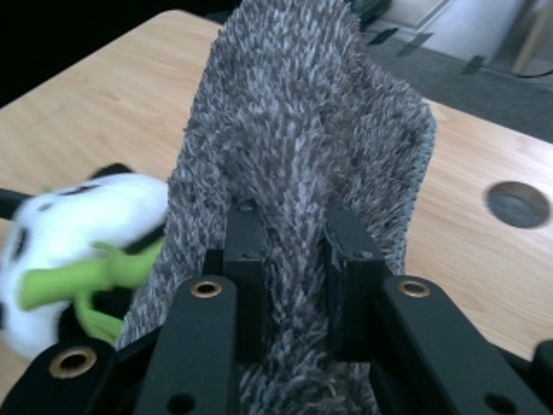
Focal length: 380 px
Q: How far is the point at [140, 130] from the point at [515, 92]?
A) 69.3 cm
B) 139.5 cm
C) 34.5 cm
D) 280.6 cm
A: B) 139.5 cm
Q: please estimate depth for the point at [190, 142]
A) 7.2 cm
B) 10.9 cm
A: B) 10.9 cm
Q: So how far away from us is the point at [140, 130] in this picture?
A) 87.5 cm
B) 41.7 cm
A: B) 41.7 cm
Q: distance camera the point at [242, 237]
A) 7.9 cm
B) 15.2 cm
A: A) 7.9 cm
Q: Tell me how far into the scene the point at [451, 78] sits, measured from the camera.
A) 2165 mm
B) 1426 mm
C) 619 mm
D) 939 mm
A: B) 1426 mm
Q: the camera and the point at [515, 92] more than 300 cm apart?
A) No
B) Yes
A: A) No
